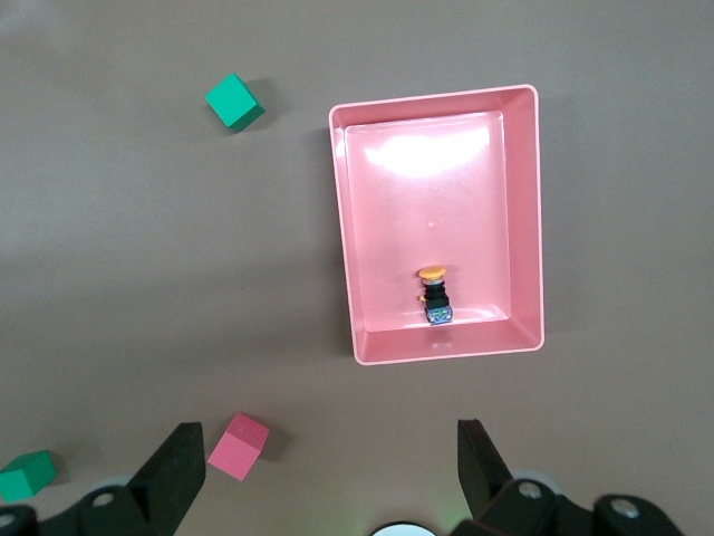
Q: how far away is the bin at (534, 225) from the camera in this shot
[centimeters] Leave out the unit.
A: 52.7
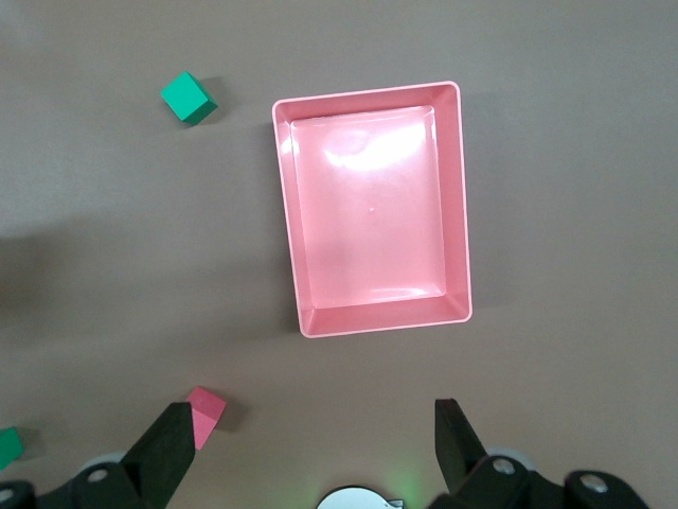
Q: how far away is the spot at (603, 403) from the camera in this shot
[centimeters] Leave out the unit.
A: 69.9
